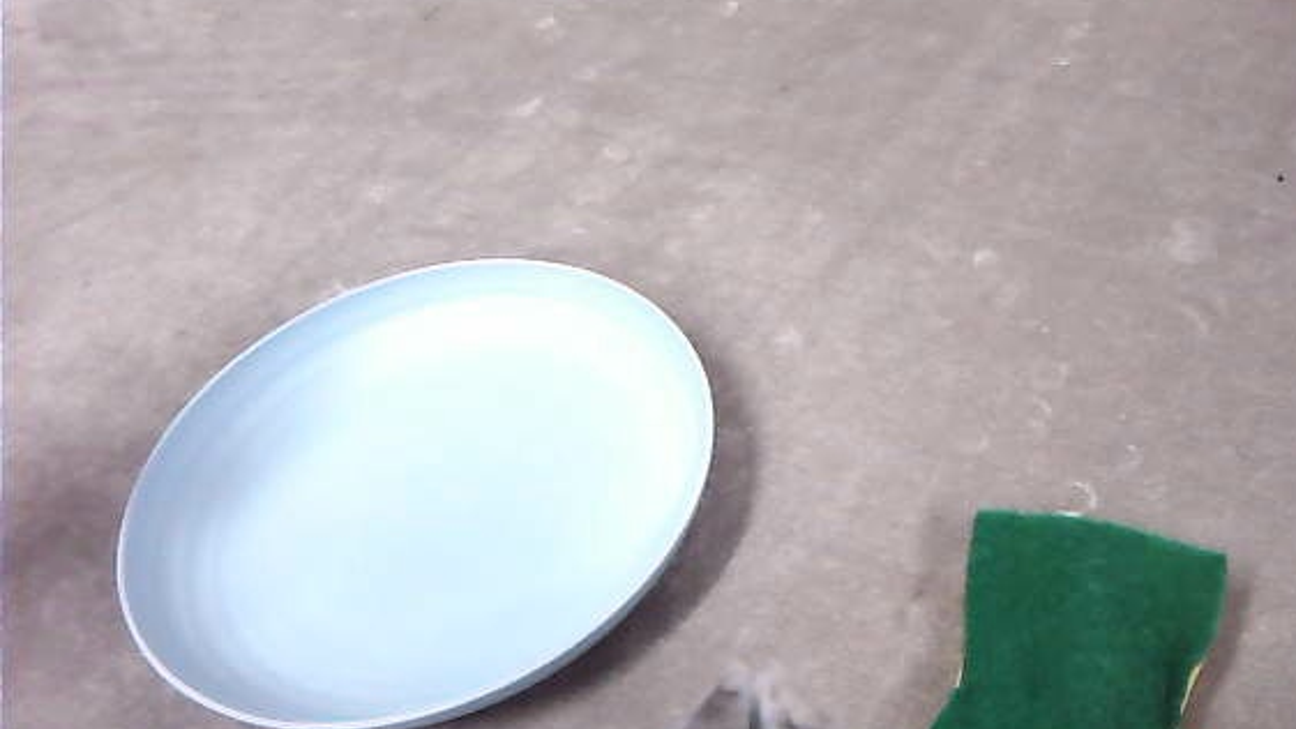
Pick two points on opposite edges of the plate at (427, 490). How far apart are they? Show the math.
Real size ≈ 19.7 cm
Edges: (137, 638), (696, 359)
Size in the image = √((696 - 137)² + (638 - 359)²) = 625 px
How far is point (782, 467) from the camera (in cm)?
36.2
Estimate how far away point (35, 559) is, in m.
0.381
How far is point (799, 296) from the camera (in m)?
0.413
